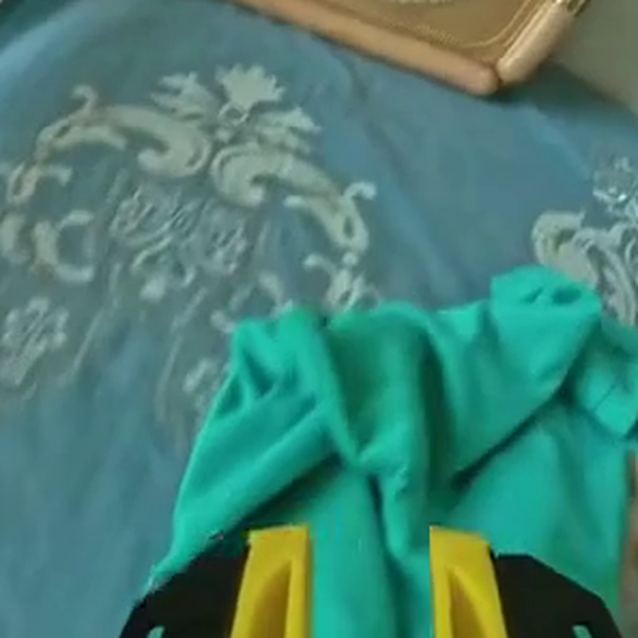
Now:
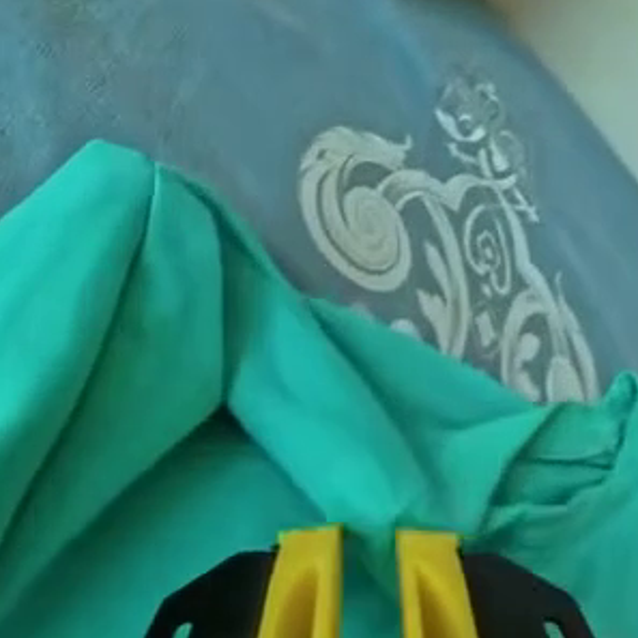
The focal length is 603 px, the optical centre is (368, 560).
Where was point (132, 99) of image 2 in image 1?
[450, 211]
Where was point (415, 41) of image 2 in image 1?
[573, 148]
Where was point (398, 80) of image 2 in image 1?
[570, 176]
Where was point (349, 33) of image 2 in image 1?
[536, 154]
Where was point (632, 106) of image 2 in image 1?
out of view
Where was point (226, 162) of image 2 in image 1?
[501, 237]
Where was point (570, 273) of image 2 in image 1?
out of view
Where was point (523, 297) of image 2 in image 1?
out of view
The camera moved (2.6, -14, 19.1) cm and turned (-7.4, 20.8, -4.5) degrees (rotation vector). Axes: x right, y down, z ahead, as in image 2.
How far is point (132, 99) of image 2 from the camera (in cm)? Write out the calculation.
Match in image 1: (450, 211)
Lens distortion: too large to triangulate
Estimated depth ≈ 16.4 cm
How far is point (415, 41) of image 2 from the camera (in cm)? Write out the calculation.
Match in image 1: (573, 148)
Lens distortion: too large to triangulate
Estimated depth ≈ 26.9 cm
